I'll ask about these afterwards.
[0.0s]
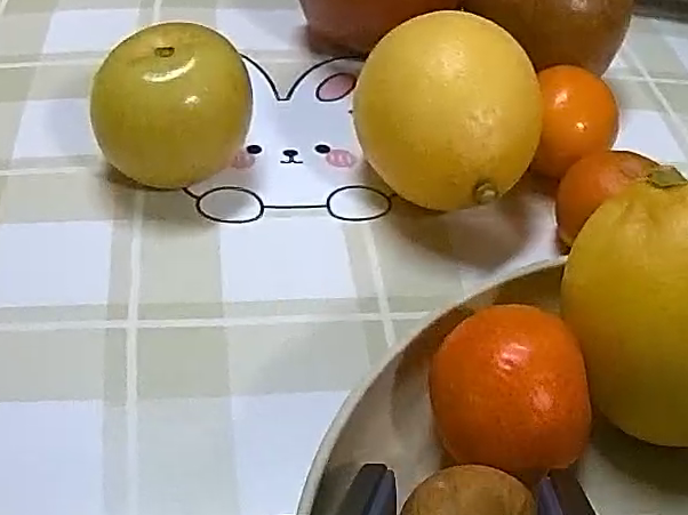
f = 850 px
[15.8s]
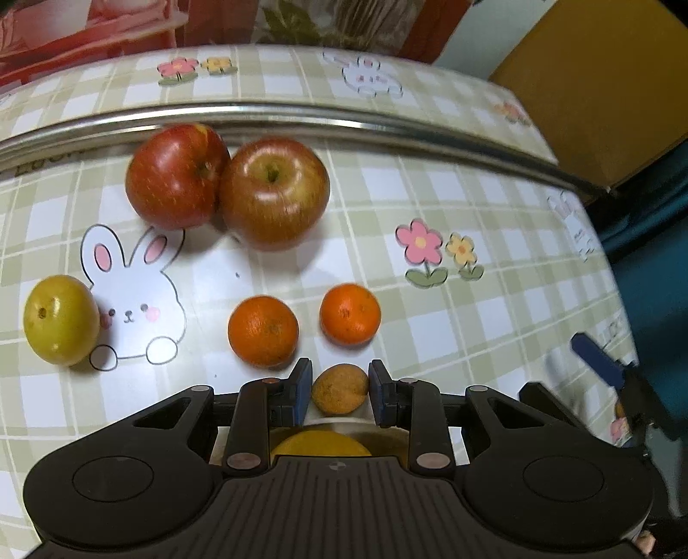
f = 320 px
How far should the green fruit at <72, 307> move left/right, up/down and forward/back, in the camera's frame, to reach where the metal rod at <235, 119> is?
Right by 0.054 m; up by 0.126 m; forward by 0.079 m.
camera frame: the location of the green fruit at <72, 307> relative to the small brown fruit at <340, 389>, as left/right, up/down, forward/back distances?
Left by 0.126 m; up by 0.037 m; back by 0.030 m.
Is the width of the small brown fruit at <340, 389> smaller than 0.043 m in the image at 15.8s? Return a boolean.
True
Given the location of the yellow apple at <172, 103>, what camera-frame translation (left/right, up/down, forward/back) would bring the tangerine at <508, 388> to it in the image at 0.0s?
Left by 0.084 m; up by 0.066 m; forward by 0.049 m.
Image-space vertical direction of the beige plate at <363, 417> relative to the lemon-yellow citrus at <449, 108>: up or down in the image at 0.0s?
Down.
